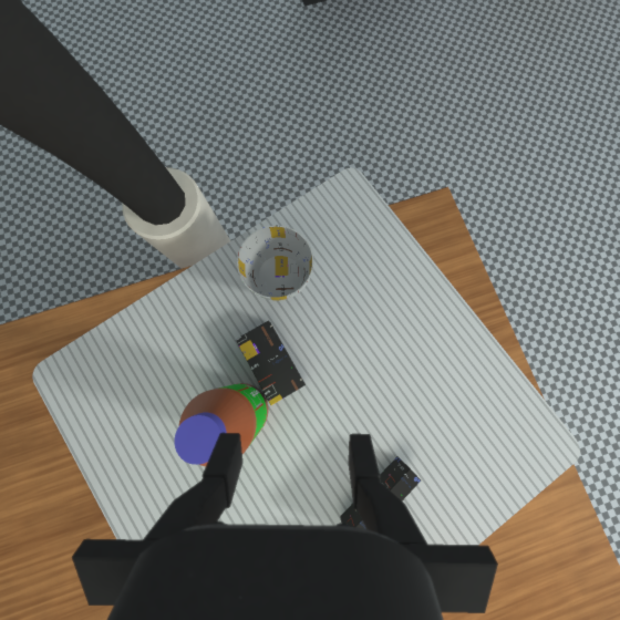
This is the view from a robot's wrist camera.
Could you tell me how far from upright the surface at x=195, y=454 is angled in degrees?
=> approx. 90 degrees
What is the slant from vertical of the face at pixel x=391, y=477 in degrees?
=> approx. 0 degrees
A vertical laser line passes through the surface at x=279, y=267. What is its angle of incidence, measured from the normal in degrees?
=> approx. 0 degrees
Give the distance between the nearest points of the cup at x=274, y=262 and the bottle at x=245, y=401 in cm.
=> approx. 8.7 centimetres
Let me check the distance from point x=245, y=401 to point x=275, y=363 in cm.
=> approx. 7.6 centimetres
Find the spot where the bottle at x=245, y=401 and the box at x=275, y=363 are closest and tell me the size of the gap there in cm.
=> approx. 0.4 centimetres
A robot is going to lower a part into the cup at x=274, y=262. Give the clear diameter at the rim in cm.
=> approx. 7.3 centimetres
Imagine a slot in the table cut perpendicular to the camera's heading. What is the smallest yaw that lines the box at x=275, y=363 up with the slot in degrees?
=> approx. 60 degrees
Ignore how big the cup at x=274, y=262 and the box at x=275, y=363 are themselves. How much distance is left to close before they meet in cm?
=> approx. 2.2 centimetres
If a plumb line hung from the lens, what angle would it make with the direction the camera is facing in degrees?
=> approx. 11 degrees
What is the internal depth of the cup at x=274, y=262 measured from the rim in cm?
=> approx. 4.9 centimetres
